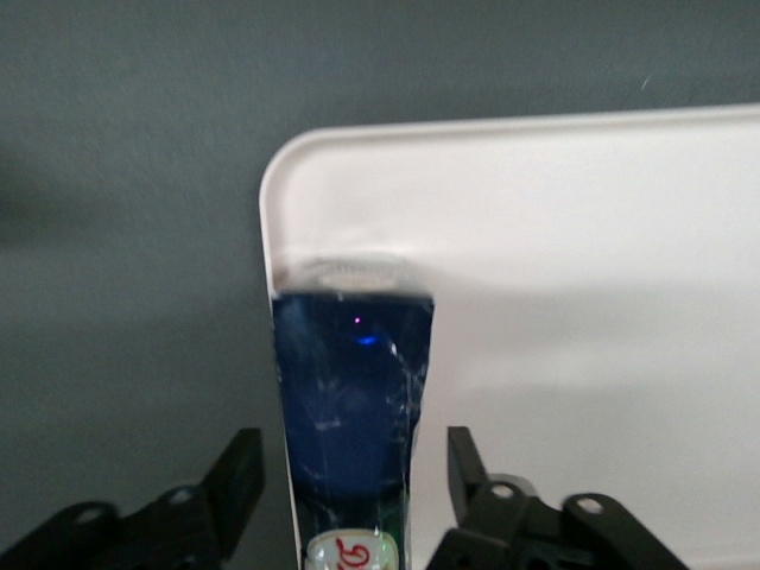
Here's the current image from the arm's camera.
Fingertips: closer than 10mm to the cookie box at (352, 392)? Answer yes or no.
no
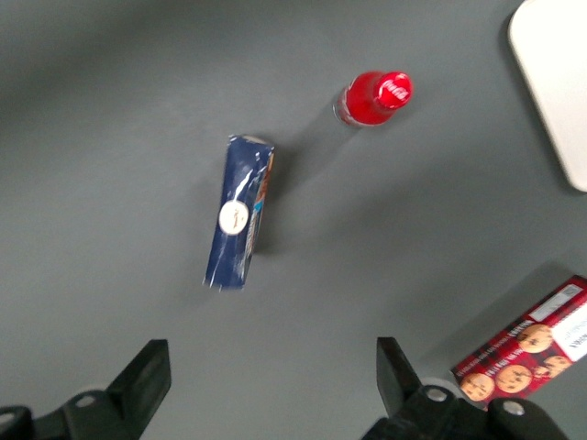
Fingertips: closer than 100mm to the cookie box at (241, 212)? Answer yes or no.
no
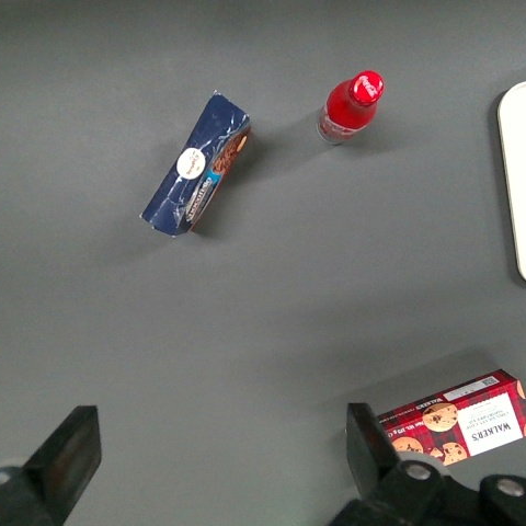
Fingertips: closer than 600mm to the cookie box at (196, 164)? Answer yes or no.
yes
